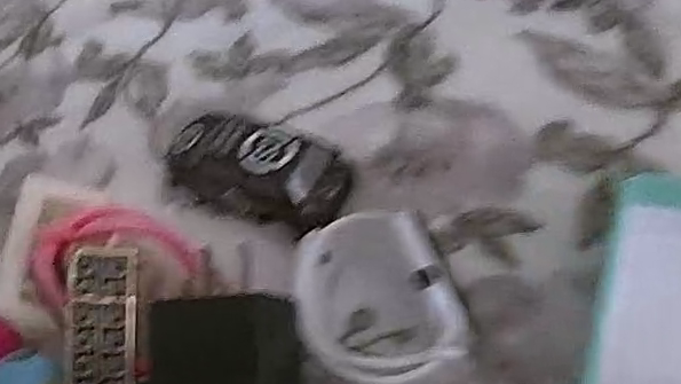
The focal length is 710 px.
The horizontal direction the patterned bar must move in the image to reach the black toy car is right.
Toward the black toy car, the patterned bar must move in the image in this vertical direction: up.
